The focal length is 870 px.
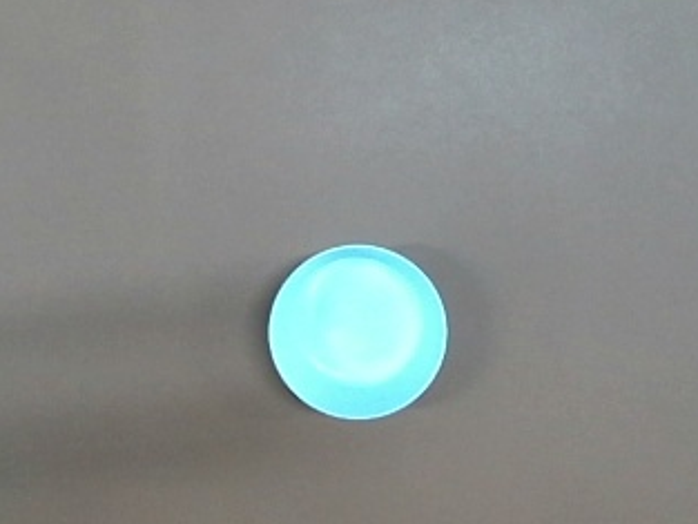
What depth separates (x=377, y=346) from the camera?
0.618 meters

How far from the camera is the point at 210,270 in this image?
2.046 ft

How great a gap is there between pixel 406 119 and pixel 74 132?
0.777 feet

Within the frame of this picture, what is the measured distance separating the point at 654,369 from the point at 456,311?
0.492 ft

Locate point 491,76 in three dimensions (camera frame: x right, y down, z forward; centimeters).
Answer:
(9.9, -12.8, 60.6)

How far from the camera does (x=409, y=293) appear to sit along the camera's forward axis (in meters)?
0.603

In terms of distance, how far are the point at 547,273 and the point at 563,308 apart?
0.093 feet

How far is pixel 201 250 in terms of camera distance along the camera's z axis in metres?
0.622

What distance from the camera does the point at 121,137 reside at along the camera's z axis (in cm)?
61.3

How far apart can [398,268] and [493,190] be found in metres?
0.089

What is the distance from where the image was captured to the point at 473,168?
0.613 metres

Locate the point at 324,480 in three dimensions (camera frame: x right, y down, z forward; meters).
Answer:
(-0.018, 0.163, 0.641)

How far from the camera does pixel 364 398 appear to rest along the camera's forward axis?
0.608 metres

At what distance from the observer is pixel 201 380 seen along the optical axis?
0.633 metres

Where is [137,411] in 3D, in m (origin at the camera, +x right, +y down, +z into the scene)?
(-0.158, 0.111, 0.636)

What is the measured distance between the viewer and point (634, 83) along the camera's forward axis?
0.605 meters

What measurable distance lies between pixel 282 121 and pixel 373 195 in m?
0.083

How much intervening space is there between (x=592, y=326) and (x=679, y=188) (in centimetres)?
11.4
